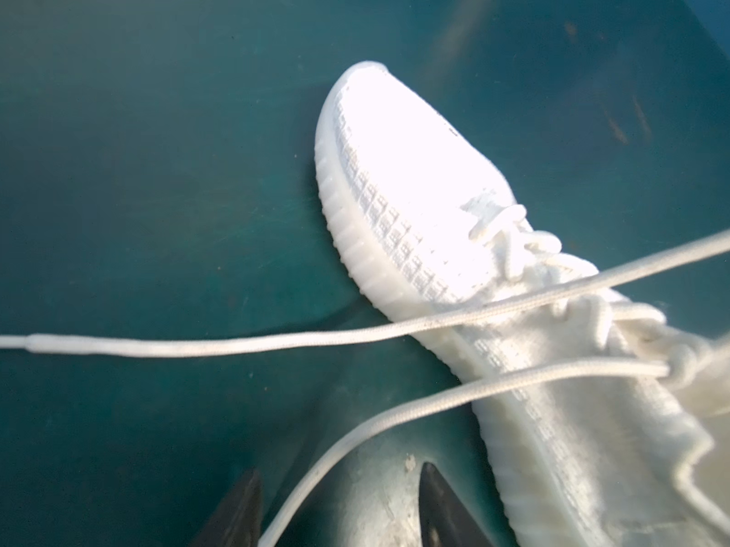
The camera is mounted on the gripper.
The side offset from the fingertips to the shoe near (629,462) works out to 0.085 metres to the right.
